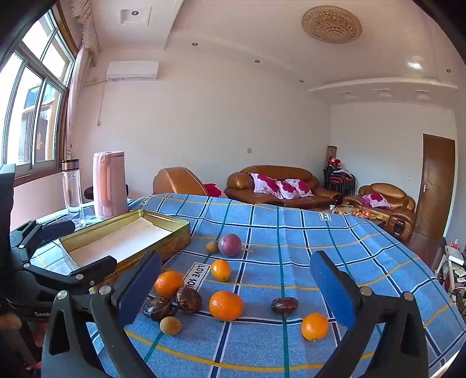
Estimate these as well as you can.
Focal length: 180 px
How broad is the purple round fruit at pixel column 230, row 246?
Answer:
0.050 m.
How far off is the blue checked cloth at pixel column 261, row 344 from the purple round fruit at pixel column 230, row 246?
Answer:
0.217 m.
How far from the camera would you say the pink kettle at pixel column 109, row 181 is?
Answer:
0.467 m.
